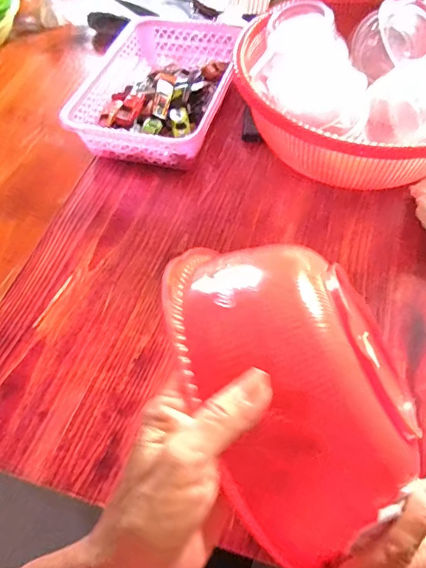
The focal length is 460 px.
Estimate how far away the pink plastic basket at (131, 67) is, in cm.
73.9
